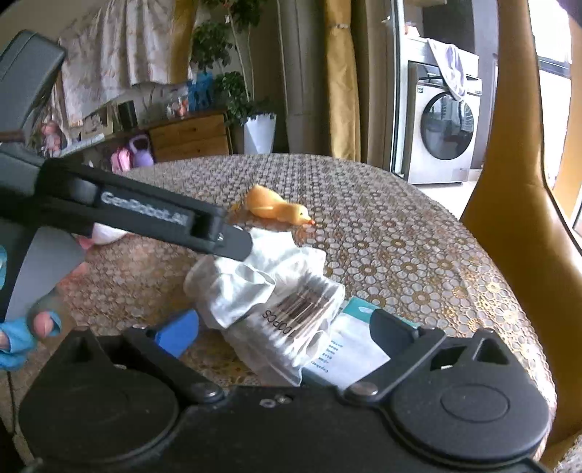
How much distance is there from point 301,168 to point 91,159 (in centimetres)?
191.4

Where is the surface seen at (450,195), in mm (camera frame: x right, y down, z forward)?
(1104, -355, 1562)

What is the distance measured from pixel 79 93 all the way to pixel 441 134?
2551mm

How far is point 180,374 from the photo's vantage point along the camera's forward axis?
6.1cm

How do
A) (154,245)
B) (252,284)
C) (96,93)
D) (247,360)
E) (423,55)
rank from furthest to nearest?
(96,93) → (423,55) → (154,245) → (252,284) → (247,360)

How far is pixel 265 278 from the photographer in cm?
21.9

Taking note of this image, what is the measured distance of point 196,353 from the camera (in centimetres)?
20.8

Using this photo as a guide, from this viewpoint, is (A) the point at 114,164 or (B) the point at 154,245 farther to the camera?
(A) the point at 114,164

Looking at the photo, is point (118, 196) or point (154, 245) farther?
point (154, 245)

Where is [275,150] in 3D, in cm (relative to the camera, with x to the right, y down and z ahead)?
(-7.9, -70.5, 186.8)

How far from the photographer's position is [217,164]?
599 mm

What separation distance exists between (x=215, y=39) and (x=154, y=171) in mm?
1255

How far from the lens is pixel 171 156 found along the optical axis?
1577 mm

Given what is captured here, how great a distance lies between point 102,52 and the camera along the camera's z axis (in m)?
1.161

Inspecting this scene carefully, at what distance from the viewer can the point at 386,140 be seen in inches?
54.84

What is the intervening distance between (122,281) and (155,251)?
64 millimetres

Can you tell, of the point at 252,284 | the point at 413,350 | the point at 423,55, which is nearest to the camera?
the point at 413,350

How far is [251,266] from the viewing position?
22.6 cm

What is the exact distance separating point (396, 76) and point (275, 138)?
95.0 centimetres

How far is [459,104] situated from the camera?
1292 millimetres

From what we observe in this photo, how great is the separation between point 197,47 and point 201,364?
182.9 centimetres

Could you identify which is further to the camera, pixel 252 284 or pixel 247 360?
pixel 252 284

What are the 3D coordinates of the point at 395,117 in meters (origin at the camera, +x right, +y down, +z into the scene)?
(0.593, -0.713, 1.268)
